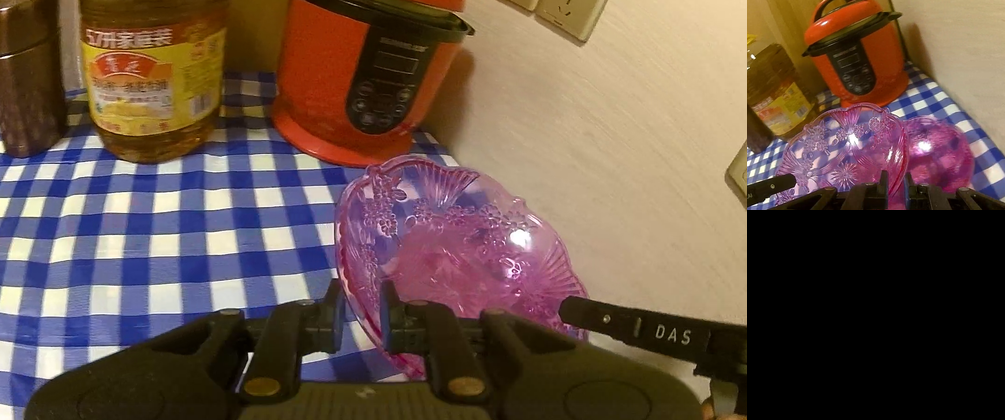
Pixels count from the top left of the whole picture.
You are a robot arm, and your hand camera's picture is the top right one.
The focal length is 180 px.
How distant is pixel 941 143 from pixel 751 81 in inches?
17.77

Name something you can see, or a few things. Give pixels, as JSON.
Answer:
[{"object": "pink see-through bowl", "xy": [940, 154]}]

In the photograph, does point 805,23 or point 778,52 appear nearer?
point 778,52

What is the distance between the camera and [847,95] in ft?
1.439

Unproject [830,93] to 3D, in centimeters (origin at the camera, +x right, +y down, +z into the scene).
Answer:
(-15.8, -4.3, 61.8)

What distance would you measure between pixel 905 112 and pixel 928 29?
200mm

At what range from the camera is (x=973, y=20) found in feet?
0.681

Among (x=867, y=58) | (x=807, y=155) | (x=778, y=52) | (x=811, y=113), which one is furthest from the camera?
(x=811, y=113)

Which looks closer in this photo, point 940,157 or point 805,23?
point 940,157

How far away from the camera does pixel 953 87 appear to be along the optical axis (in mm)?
377

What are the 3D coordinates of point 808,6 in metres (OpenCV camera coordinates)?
(-0.213, -0.311, 0.482)

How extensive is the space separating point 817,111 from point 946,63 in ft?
1.259

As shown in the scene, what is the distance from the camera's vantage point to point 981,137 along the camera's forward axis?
0.279m

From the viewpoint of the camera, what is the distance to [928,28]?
37.0 cm

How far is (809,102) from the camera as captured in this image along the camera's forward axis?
503mm

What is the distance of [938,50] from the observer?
0.371 meters

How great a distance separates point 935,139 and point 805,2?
1.744ft

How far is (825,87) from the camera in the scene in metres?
0.642
